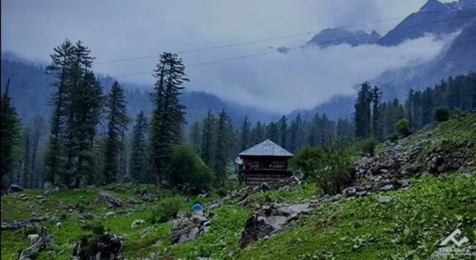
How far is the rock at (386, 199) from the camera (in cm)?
1210.2
